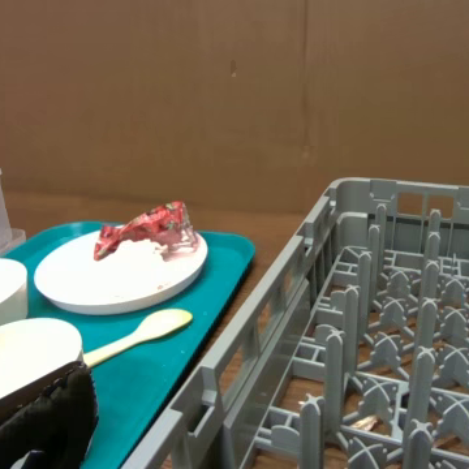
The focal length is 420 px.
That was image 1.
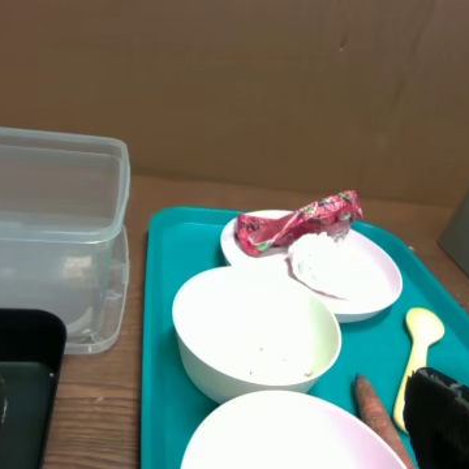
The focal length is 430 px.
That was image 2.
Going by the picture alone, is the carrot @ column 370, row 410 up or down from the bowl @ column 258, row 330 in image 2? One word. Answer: down
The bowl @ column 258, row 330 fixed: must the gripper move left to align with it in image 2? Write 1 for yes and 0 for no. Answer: 0
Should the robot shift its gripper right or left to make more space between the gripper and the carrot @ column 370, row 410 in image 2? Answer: left
